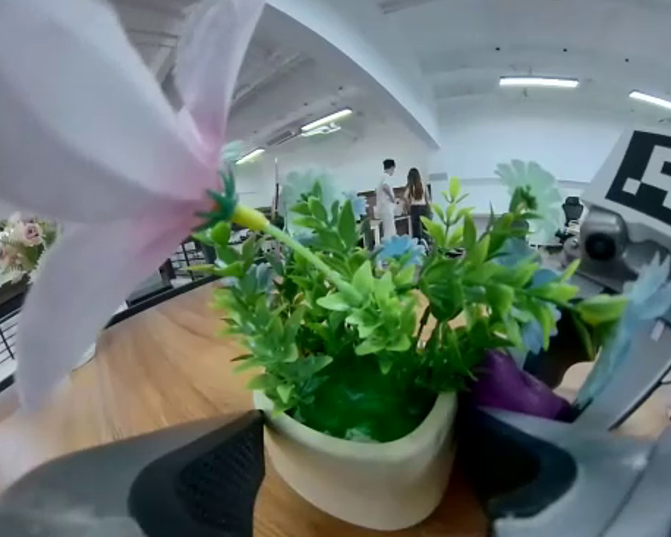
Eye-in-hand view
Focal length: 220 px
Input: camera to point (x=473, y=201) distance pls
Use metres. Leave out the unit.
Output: 3.840
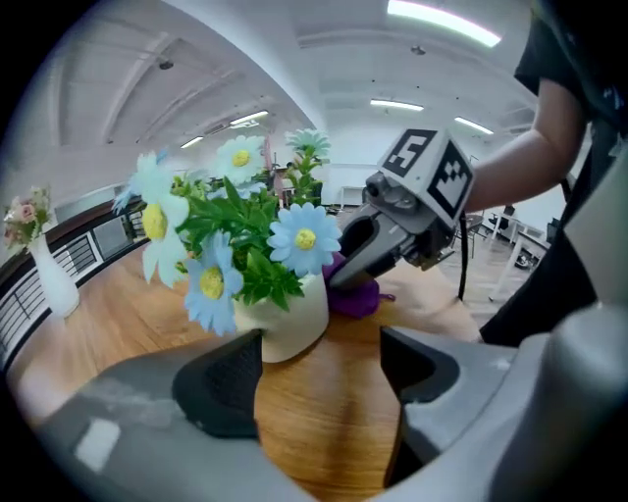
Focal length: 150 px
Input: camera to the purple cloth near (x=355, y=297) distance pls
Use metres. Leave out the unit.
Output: 0.166
